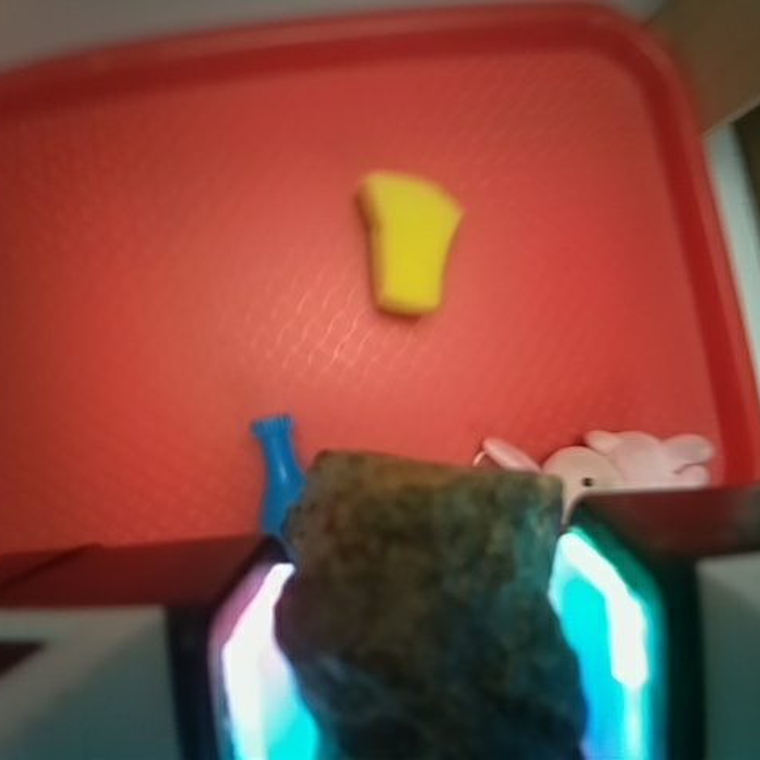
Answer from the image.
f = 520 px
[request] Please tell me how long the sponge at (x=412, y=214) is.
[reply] 6.2 centimeters
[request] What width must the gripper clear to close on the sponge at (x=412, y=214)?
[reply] 3.7 centimeters
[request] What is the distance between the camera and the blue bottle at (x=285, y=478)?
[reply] 21.8 centimeters
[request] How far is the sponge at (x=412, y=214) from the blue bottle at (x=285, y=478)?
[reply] 12.8 centimeters
